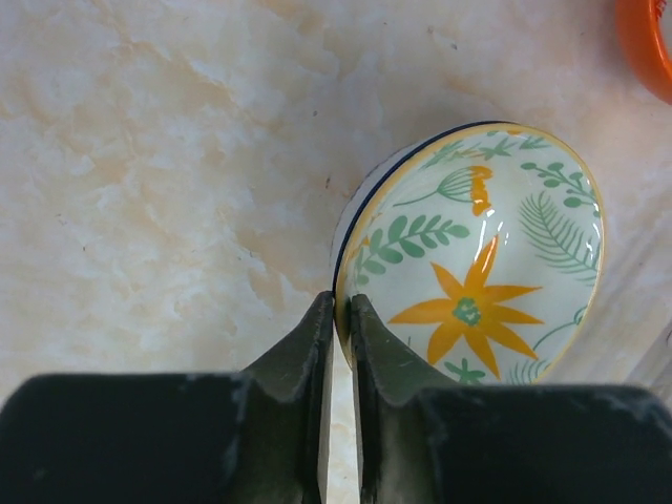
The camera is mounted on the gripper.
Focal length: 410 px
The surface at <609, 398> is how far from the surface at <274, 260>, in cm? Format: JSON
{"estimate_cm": 19.6}

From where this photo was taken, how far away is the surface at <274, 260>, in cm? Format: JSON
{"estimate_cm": 22.0}

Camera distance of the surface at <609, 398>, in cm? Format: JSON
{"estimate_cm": 3.3}

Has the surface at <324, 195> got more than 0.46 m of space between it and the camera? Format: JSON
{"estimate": false}

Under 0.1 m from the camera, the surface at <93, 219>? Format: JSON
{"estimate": false}

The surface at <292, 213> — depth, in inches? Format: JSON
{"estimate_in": 8.5}

